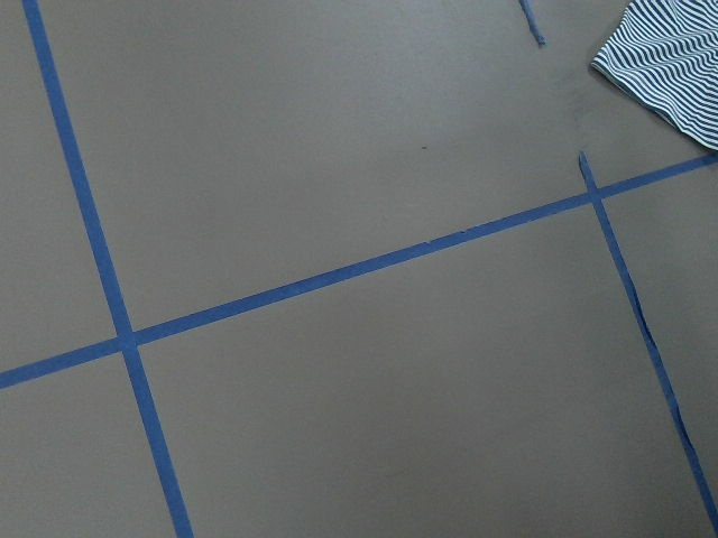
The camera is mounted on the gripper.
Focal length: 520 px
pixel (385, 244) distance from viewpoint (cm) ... 41
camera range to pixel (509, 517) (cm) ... 40
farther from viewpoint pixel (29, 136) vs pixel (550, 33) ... pixel (550, 33)
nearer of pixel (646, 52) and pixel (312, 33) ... pixel (312, 33)
